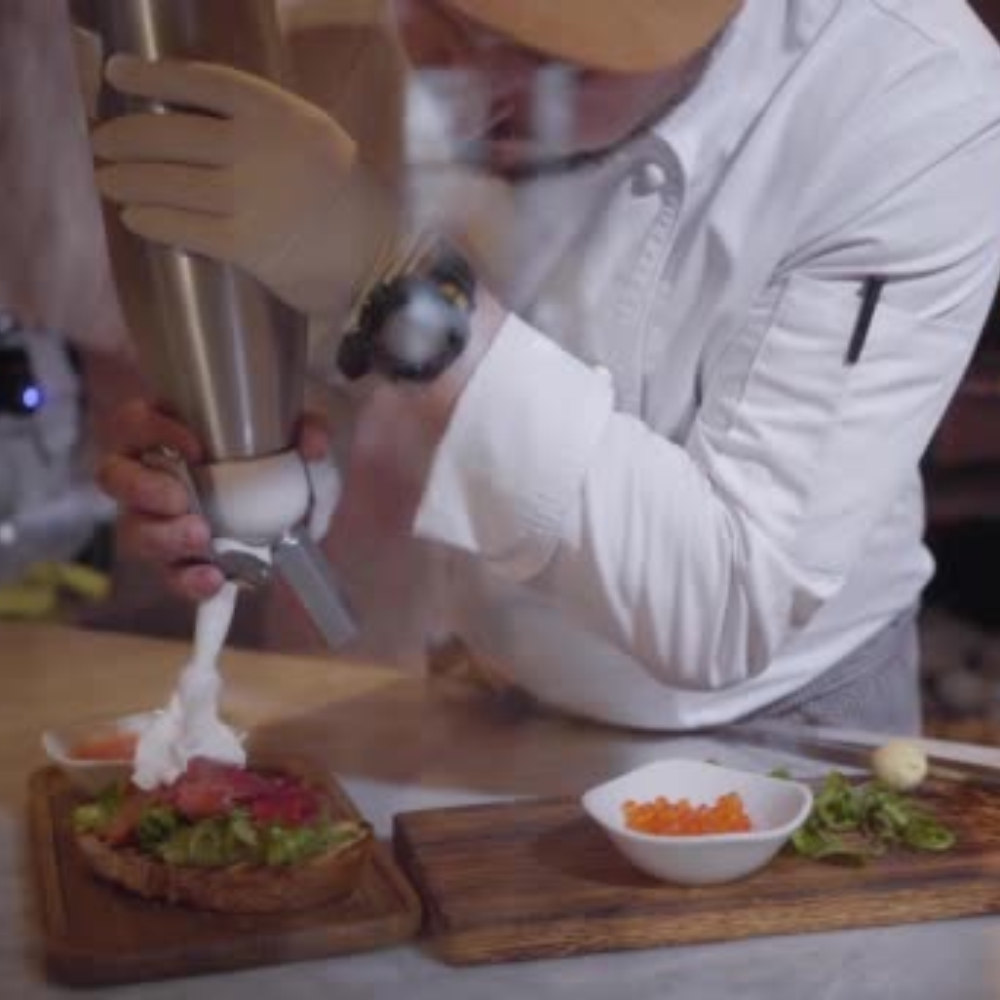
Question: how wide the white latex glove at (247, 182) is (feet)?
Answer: 0.3ft

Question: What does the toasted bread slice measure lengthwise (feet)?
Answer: 0.5ft

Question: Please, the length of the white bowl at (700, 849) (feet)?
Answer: 0.4ft

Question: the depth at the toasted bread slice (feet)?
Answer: 4.1ft

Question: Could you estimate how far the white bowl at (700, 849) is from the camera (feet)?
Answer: 4.1ft

